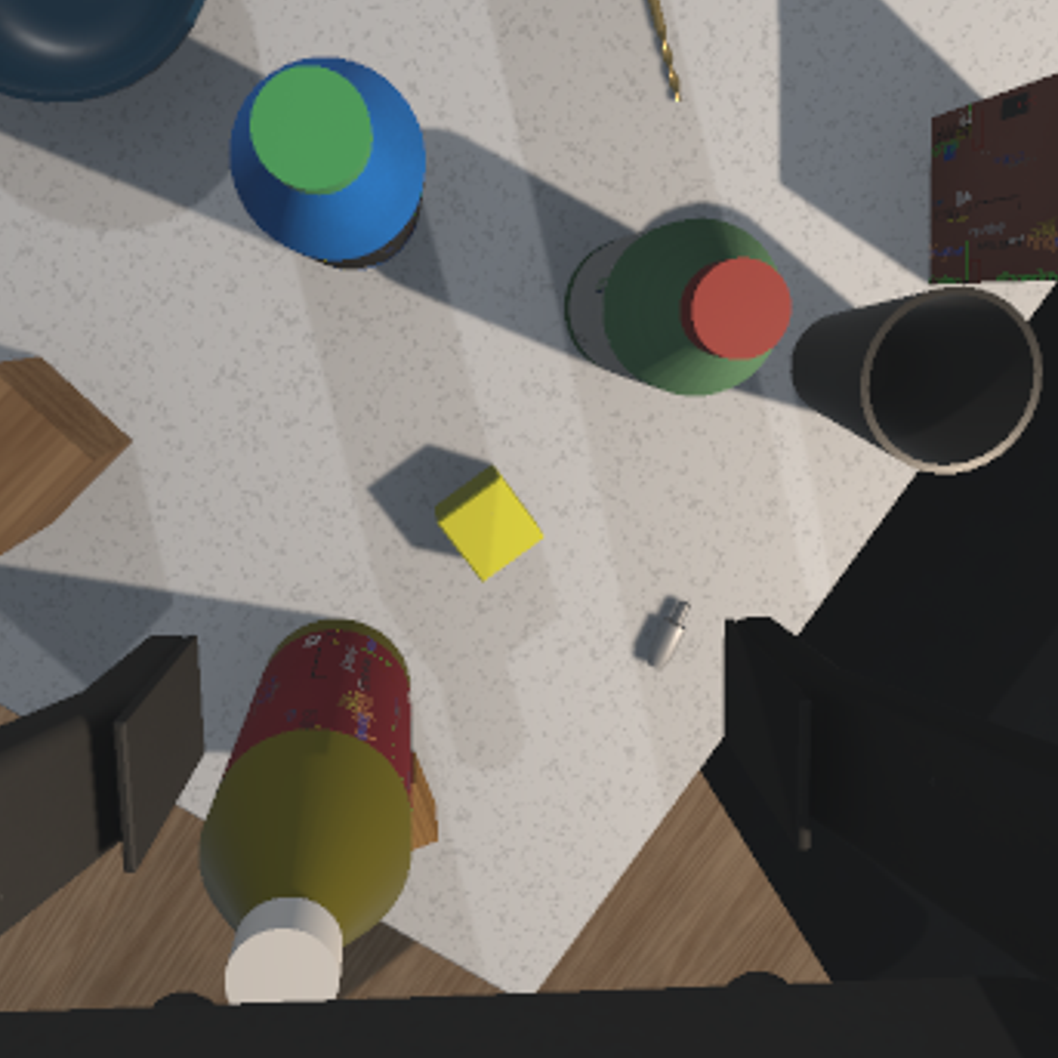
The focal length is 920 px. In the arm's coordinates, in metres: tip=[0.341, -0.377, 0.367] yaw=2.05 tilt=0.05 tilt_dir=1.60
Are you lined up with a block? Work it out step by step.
Block: pixel (488, 522)
Where the gripper would land: (427, 431)
Error right in the picture ≈ 0.024 m
Error up in the picture ≈ -0.035 m
Picture right, in the arm's axes = (cos(yaw), sin(yaw)) = (cos(2.05), sin(2.05)) = (-0.461, 0.887)
Picture up, in the arm's axes = (-sin(yaw), cos(yaw)) = (-0.887, -0.461)
Move = error right · picture right + error up · picture up = 0.024 · (-0.461, 0.887) + (-0.035) · (-0.887, -0.461) = (0.020, 0.037) m
New position = tip + move = (0.341, -0.377) + (0.020, 0.037) = (0.361, -0.340) m
Distance to move = √(0.020² + 0.037²) = 0.042 m
Lined up (within 0.02 m)? 0.042 ≥ 0.02, so no
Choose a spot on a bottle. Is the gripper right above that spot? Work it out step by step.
Bottle: pixel (680, 306)
Where the gripper would land: (427, 431)
Error right in the picture ≈ 0.077 m
Error up in the picture ≈ 0.053 m
Picture right, in the arm's axes = (cos(yaw), sin(yaw)) = (cos(2.05), sin(2.05)) = (-0.461, 0.887)
Picture up, in the arm's axes = (-sin(yaw), cos(yaw)) = (-0.887, -0.461)
Move = error right · picture right + error up · picture up = 0.077 · (-0.461, 0.887) + 0.053 · (-0.887, -0.461) = (-0.083, 0.044) m
New position = tip + move = (0.341, -0.377) + (-0.083, 0.044) = (0.258, -0.333) m
Distance to move = √((-0.083)² + 0.044²) = 0.094 m
Lined up (within 0.02 m)? 0.094 ≥ 0.02, so no
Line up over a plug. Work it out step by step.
Plug: pixel (667, 636)
Where the gripper would land: (427, 431)
Error right in the picture ≈ 0.107 m
Error up in the picture ≈ -0.098 m
Picture right, in the arm's axes = (cos(yaw), sin(yaw)) = (cos(2.05), sin(2.05)) = (-0.461, 0.887)
Picture up, in the arm's axes = (-sin(yaw), cos(yaw)) = (-0.887, -0.461)
Move = error right · picture right + error up · picture up = 0.107 · (-0.461, 0.887) + (-0.098) · (-0.887, -0.461) = (0.038, 0.140) m
New position = tip + move = (0.341, -0.377) + (0.038, 0.140) = (0.379, -0.237) m
Distance to move = √(0.038² + 0.140²) = 0.145 m
Already lined up (within 0.02 m)? 0.145 ≥ 0.02, so no
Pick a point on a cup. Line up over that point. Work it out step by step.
Cup: pixel (923, 374)
Where the gripper would land: (427, 431)
Error right in the picture ≈ 0.212 m
Error up in the picture ≈ 0.020 m
Picture right, in the arm's axes = (cos(yaw), sin(yaw)) = (cos(2.05), sin(2.05)) = (-0.461, 0.887)
Picture up, in the arm's axes = (-sin(yaw), cos(yaw)) = (-0.887, -0.461)
Move = error right · picture right + error up · picture up = 0.212 · (-0.461, 0.887) + 0.020 · (-0.887, -0.461) = (-0.115, 0.179) m
New position = tip + move = (0.341, -0.377) + (-0.115, 0.179) = (0.226, -0.198) m
Distance to move = √((-0.115)² + 0.179²) = 0.213 m
Already lined up (within 0.02 m)? 0.213 ≥ 0.02, so no
